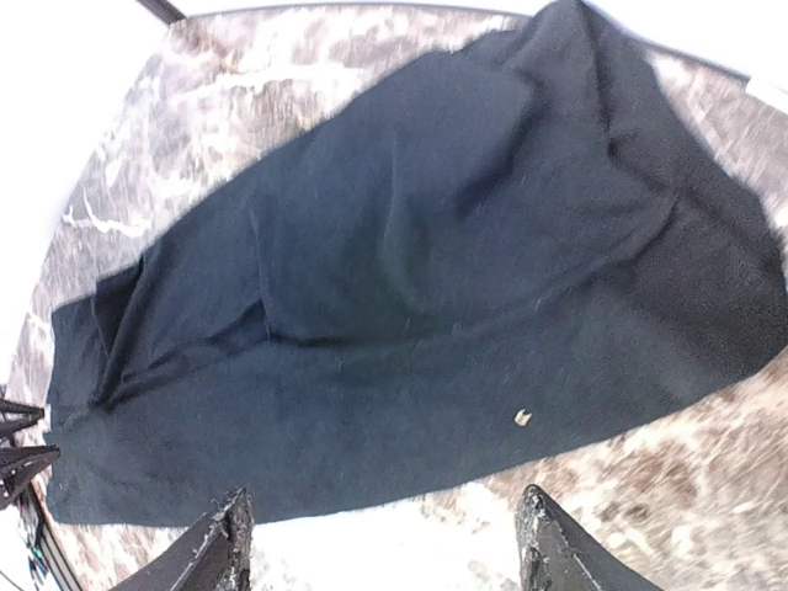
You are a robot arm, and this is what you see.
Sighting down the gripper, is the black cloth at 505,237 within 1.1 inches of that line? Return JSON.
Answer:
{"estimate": false}
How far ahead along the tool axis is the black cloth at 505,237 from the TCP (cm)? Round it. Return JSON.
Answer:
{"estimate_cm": 16}
